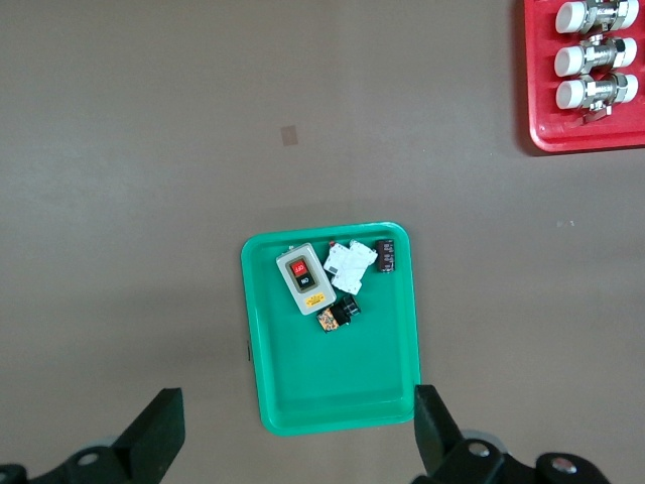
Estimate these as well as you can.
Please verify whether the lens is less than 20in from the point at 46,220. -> No.
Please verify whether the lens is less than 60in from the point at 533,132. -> Yes.
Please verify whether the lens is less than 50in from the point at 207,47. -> Yes.
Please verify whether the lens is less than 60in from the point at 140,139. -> Yes.
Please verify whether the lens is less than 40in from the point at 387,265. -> Yes.
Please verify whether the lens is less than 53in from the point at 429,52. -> Yes.
